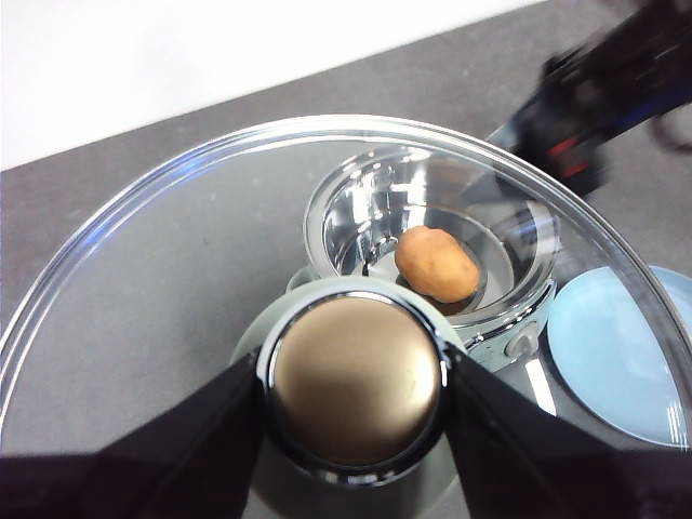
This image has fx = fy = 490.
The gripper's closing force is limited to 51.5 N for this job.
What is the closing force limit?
51.5 N
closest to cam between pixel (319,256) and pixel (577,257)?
pixel (319,256)
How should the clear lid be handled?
Grip it firmly by its knob and lower it gently so it doesn't knock against anything.
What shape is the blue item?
It is round and flat, though part of it is cut off by the photo's edge.
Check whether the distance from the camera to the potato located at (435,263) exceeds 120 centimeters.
no
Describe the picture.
A clear lid with a brown-topped knob is seen from above, with a shiny metal pot holding an orange-brown potato-like item and a light blue plate on a grey surface.
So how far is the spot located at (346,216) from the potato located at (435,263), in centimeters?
10.2 centimeters
